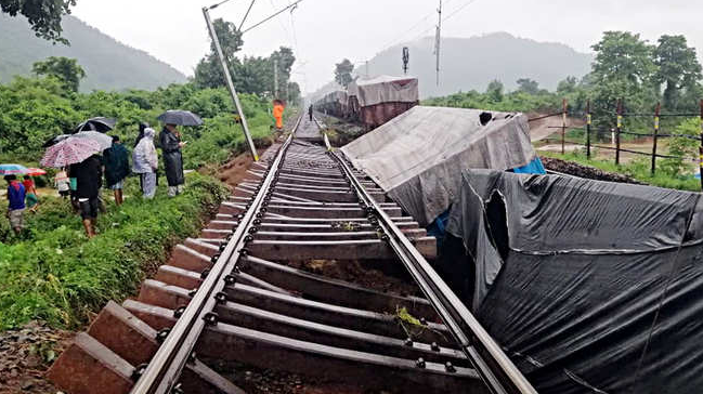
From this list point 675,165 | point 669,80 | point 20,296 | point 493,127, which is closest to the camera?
point 20,296

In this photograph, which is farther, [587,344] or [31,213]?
[31,213]

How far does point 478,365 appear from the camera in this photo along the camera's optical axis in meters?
2.27

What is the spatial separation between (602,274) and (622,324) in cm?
36

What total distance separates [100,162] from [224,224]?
4761 mm

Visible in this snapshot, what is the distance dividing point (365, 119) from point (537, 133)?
11.8 meters

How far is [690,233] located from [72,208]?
9.25 meters

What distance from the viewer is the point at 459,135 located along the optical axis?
24.2 ft

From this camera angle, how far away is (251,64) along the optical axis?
5278 cm

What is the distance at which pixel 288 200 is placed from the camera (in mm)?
6008

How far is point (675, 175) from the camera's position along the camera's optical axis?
10112 millimetres

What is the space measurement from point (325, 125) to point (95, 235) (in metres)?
22.5

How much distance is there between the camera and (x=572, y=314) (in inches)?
122

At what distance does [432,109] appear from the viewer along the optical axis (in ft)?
33.0

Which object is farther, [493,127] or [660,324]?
[493,127]

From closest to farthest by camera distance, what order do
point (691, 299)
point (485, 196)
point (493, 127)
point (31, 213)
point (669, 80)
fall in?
point (691, 299) < point (485, 196) < point (493, 127) < point (31, 213) < point (669, 80)

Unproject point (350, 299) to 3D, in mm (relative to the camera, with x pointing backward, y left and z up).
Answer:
(-3553, 8, -765)

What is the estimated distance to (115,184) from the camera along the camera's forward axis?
851cm

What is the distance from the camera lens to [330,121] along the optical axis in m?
33.6

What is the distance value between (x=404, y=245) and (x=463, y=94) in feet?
126

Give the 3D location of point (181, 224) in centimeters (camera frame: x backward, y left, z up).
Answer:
(-638, 228, -37)

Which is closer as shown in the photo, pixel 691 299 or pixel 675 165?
pixel 691 299

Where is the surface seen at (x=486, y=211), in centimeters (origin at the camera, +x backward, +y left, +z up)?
(-471, -135, -14)
